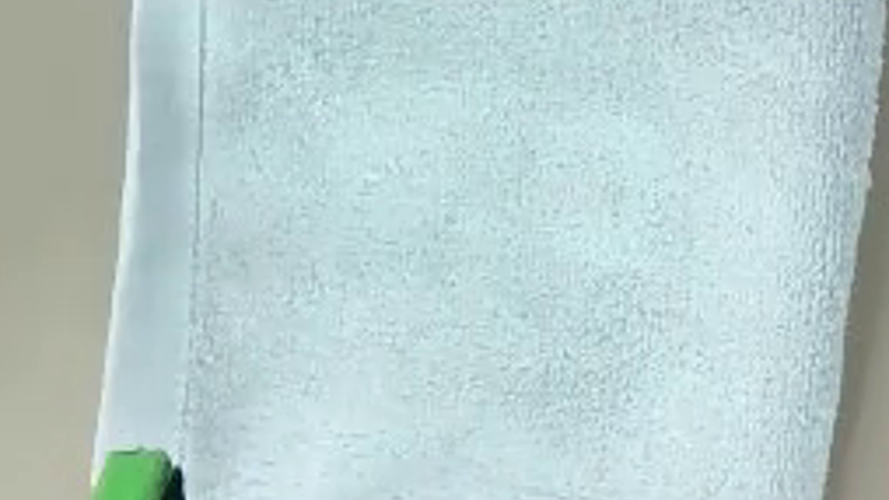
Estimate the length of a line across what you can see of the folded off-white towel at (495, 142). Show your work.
Physical size ~ 16.2 cm
Endpoints: (130, 112), (869, 173)
Size in the image = sqrt((869 - 130)**2 + (173 - 112)**2) = 742 px
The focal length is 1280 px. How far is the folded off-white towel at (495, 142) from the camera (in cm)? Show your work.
Distance from the camera = focal length * physical size / size in the image = 1280 * 16.2 / 742 = 27.9 cm
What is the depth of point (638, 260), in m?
0.264
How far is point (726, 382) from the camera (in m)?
0.260
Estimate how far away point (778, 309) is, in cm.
25.6
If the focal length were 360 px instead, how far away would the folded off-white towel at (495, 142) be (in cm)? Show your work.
Distance from the camera = focal length * physical size / size in the image = 360 * 16.2 / 742 = 7.9 cm
